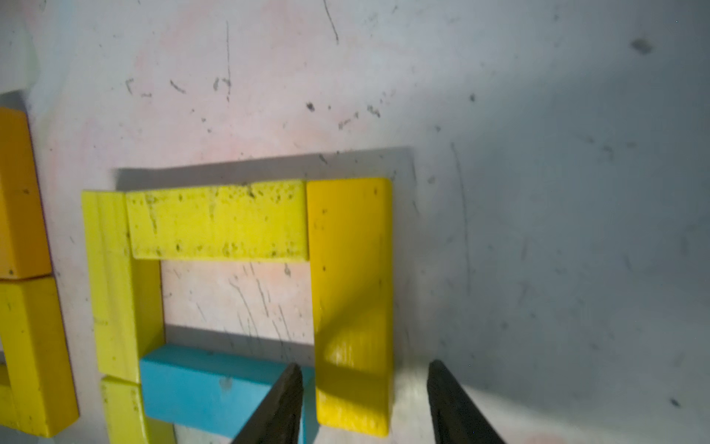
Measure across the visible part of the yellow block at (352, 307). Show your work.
Actual size ~ 3.1 cm
Opposite edges: (312, 310), (392, 306)
Apparent size = sqrt((392 - 312)**2 + (310 - 306)**2) = 80 px
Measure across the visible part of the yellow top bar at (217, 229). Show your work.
Actual size ~ 2.9 cm
Opposite edges: (215, 186), (219, 259)
Apparent size = sqrt((219 - 215)**2 + (259 - 186)**2) = 73 px
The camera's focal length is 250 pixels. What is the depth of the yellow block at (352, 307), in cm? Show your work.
Depth = focal length * actual size / apparent size = 250 * 3.1 / 80 = 9.7 cm
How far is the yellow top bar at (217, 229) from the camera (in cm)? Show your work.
Depth = focal length * actual size / apparent size = 250 * 2.9 / 73 = 9.9 cm
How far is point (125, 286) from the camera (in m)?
0.123
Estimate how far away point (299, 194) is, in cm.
9.5
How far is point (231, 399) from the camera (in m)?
0.113
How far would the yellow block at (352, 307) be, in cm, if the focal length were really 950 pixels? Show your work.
Depth = focal length * actual size / apparent size = 950 * 3.1 / 80 = 36.8 cm
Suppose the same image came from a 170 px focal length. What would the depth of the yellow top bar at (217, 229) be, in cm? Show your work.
Depth = focal length * actual size / apparent size = 170 * 2.9 / 73 = 6.8 cm
